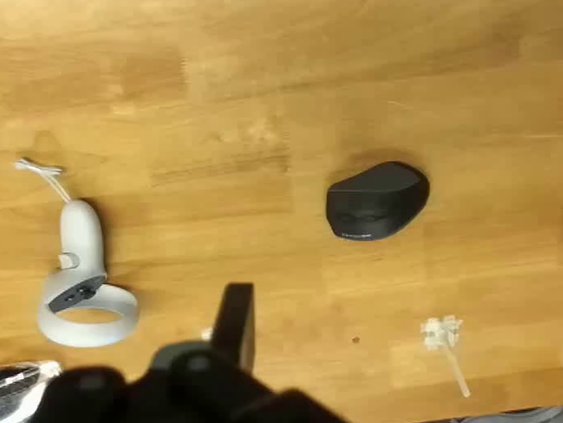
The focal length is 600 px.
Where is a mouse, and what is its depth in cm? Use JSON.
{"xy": [374, 201], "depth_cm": 56.5}
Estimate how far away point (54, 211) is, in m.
0.585
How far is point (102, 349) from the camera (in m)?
0.680
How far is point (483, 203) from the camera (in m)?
0.613
